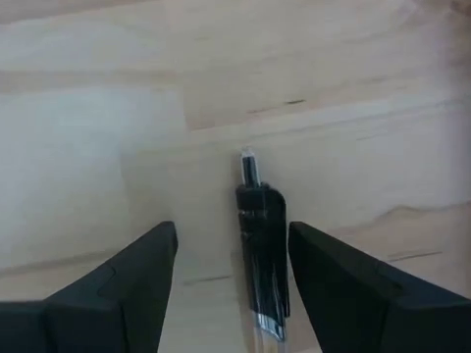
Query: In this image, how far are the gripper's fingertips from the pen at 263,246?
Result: Around 1.4 cm, I'd say.
